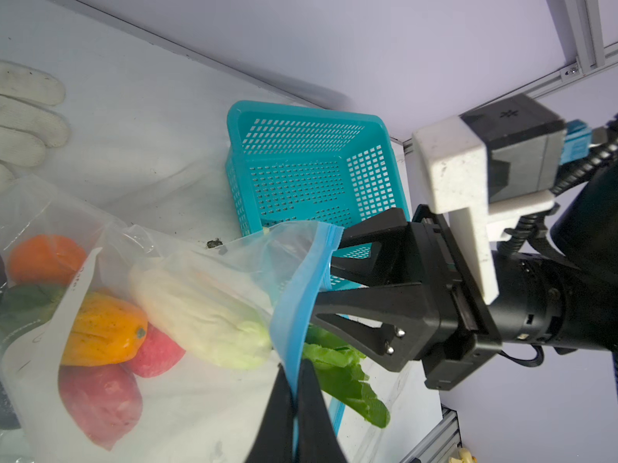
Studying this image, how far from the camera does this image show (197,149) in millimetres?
375

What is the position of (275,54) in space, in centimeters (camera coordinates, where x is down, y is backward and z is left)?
(-27.8, -43.2, 5.8)

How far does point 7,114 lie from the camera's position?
246 mm

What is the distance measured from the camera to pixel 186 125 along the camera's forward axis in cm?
36.8

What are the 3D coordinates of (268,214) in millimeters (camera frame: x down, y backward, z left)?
(-27, -435, 69)

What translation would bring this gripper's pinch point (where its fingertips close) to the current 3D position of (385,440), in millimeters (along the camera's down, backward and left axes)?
(347, -449, -158)

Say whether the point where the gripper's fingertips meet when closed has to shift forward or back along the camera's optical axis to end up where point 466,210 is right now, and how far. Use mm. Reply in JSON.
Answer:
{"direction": "forward", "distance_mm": 26}

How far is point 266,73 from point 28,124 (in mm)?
342

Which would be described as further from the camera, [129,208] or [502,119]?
[129,208]

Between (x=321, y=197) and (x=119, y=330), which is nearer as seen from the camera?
(x=119, y=330)

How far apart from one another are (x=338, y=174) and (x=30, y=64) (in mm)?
478

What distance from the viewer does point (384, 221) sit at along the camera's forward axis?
18.8 cm

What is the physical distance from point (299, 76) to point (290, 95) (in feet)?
0.14

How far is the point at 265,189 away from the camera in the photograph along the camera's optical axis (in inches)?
17.27

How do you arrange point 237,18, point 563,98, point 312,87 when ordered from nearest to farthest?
point 237,18
point 312,87
point 563,98

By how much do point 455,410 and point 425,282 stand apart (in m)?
0.81

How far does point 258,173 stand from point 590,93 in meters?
0.68

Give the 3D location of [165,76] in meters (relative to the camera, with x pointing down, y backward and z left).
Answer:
(-0.206, -0.358, 0.204)

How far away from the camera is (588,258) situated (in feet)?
0.49

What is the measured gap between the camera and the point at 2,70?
24.7 centimetres

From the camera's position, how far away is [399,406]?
59.1 centimetres

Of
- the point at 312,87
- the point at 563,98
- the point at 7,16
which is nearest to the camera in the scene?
the point at 7,16

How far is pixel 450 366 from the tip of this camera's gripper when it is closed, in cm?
9.9

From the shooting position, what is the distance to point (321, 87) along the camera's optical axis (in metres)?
0.53

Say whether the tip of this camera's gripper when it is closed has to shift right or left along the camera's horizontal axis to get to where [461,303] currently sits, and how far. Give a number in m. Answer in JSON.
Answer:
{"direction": "right", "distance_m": 0.088}

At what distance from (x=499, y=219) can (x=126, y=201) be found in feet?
1.18

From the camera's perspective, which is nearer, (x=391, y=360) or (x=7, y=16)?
(x=391, y=360)
